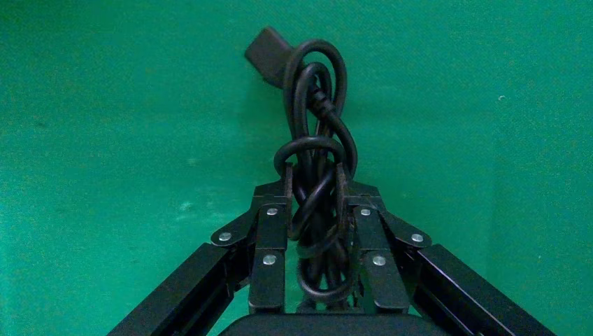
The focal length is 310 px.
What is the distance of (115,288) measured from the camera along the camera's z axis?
0.225 meters

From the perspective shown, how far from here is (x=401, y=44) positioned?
185 mm

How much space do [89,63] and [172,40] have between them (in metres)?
0.060

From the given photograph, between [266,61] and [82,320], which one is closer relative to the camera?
[266,61]

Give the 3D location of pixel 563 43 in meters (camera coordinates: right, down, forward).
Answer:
(0.159, -0.076, 0.180)

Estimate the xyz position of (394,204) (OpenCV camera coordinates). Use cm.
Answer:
(6.4, 2.2, 20.2)

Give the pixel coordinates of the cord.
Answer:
[314,125]

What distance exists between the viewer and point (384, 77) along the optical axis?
188 millimetres

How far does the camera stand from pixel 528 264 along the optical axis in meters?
0.206

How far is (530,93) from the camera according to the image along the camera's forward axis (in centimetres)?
18.6

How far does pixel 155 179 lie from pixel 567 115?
269 millimetres

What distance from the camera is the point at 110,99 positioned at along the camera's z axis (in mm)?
202

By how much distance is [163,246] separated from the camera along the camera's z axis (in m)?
0.217

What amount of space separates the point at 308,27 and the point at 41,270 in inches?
10.23

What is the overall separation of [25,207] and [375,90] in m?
0.260

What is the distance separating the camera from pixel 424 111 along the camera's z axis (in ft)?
0.624
